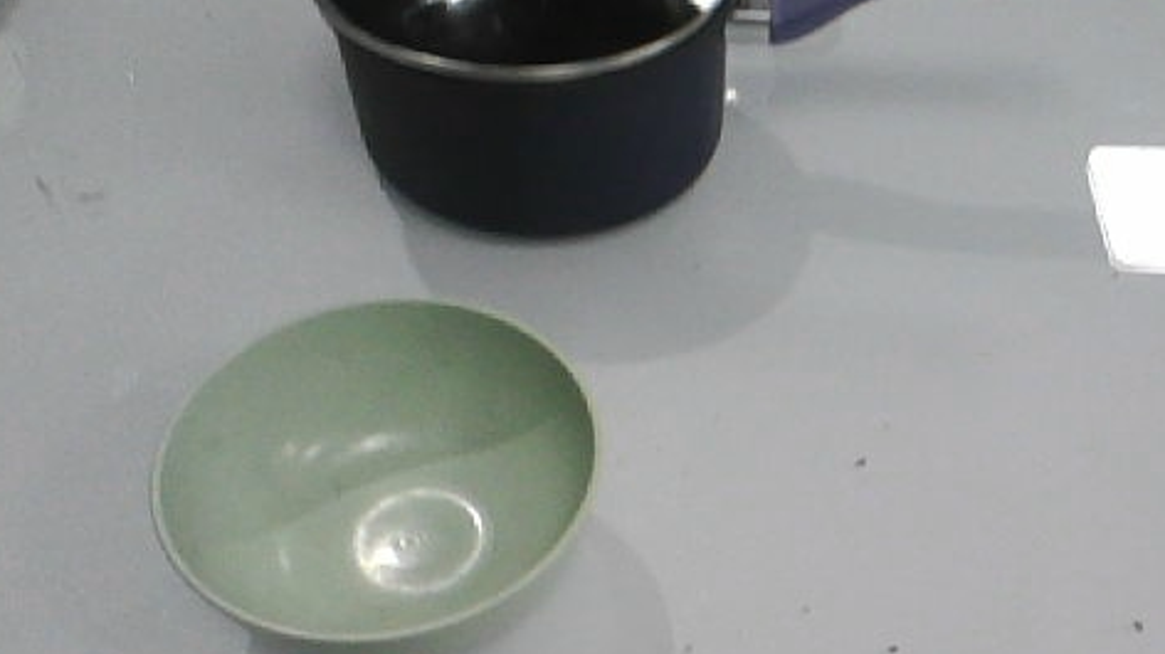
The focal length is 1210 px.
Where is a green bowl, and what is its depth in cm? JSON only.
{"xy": [378, 467], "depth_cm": 45.3}
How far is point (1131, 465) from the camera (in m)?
0.473
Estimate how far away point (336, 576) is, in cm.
42.3
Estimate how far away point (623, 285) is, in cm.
51.2
